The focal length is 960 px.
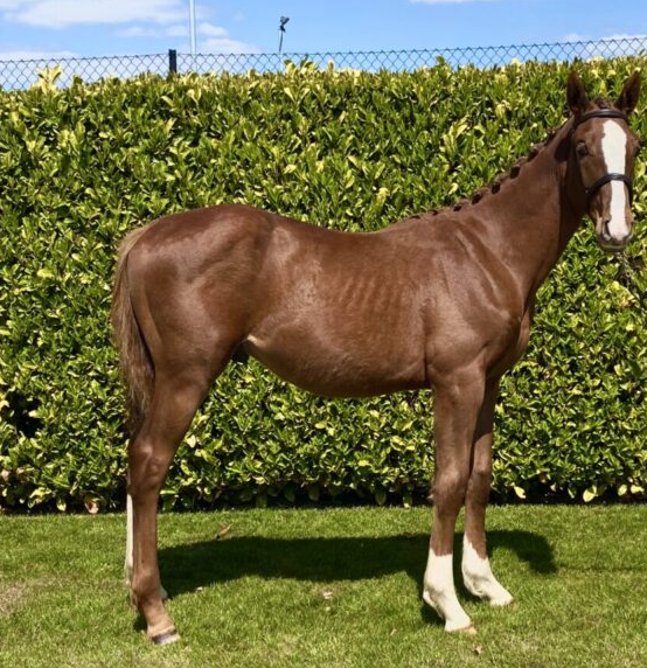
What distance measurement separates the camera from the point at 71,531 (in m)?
7.04

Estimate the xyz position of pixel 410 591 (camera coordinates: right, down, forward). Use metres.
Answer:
(0.49, 1.44, 5.40)

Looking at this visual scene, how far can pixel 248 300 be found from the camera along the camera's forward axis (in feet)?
15.8

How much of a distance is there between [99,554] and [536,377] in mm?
3352

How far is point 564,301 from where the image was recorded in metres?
7.07

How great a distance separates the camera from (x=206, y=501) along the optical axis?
7.83 metres

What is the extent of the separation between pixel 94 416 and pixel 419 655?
12.4 feet

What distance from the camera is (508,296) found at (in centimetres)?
484

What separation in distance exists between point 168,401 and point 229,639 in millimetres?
1210

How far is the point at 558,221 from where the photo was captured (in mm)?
4866

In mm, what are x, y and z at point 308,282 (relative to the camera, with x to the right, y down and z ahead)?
(-73, -262, 4865)

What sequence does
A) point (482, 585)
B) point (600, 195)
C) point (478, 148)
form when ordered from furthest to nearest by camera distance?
point (478, 148)
point (482, 585)
point (600, 195)

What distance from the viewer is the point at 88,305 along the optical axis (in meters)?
7.26

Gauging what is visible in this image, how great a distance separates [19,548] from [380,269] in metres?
3.40

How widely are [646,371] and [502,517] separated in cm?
152

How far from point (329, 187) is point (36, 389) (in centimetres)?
269

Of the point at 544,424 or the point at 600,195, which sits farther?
the point at 544,424

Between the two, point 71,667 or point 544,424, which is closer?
point 71,667

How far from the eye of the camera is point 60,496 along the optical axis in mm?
7643

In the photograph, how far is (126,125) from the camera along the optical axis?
283 inches

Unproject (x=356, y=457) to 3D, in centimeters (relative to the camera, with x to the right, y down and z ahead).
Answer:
(25, 93, 729)

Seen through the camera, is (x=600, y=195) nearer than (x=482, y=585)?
Yes

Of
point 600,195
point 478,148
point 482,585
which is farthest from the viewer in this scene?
point 478,148
